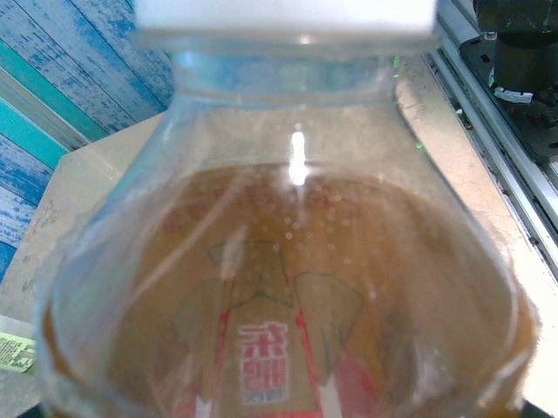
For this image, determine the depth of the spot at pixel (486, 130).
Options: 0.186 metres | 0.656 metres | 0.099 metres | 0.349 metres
0.349 metres

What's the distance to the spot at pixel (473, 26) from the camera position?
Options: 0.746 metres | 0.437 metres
0.437 metres

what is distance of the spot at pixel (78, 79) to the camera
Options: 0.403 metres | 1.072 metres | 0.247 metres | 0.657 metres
0.657 metres

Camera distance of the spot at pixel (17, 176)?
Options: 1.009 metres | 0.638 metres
0.638 metres

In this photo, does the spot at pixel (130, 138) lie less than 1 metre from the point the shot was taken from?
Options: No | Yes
Yes

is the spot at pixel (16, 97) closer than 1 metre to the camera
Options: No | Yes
Yes

